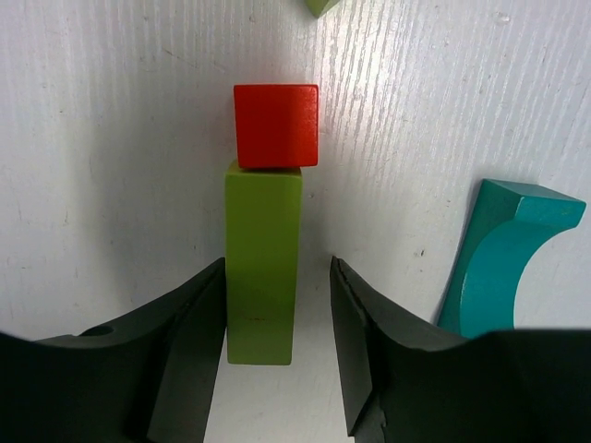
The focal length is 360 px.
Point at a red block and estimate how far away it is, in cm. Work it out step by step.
Location: (275, 114)
Edges: (236, 126), (318, 126)
Span in pixels = 318 − 236 = 82 px
Real span ≈ 2.4 cm
Depth = focal length × real span ÷ span in pixels = 360 × 2.4 ÷ 82 = 10.5 cm
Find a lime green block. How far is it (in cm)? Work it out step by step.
Location: (263, 198)
Edges: (226, 263), (296, 263)
Span in pixels = 296 − 226 = 70 px
Real span ≈ 2.3 cm
Depth = focal length × real span ÷ span in pixels = 360 × 2.3 ÷ 70 = 11.8 cm
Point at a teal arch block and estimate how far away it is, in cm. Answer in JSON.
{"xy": [515, 216], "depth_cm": 12.2}
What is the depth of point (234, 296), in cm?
12.5
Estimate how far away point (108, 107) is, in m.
0.127
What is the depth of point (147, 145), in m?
0.132
